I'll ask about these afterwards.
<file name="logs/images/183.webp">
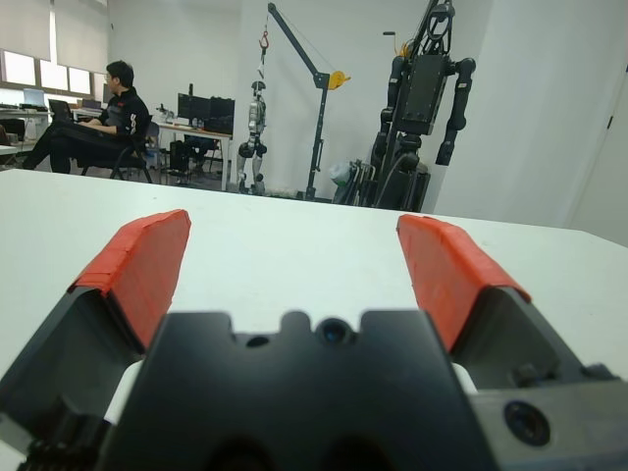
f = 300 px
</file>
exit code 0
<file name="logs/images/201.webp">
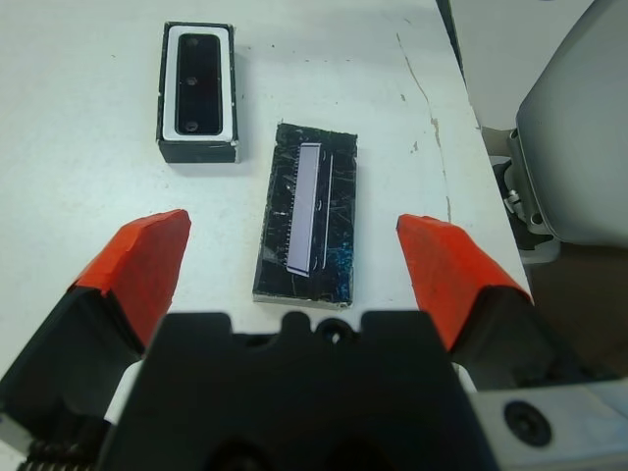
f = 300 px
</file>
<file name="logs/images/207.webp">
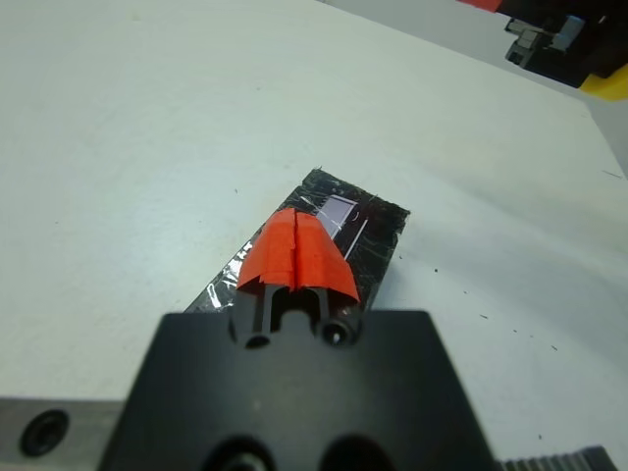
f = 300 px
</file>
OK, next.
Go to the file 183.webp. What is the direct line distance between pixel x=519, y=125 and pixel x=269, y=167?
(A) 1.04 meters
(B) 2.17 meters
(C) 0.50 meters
B
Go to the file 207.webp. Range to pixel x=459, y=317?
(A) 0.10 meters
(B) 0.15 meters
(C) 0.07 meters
B
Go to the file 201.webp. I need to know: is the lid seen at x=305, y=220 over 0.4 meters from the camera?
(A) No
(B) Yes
A
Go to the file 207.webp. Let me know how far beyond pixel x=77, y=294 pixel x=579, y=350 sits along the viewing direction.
0.03 meters.
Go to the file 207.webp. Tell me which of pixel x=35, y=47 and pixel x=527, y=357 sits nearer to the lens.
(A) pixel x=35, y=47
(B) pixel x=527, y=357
B
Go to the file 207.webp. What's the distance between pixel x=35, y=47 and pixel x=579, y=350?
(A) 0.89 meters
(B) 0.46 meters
B
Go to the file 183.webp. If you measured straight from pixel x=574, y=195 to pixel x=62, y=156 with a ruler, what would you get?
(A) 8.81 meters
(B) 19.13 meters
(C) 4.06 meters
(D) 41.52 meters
C
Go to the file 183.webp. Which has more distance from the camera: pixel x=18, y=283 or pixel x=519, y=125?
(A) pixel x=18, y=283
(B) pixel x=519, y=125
B
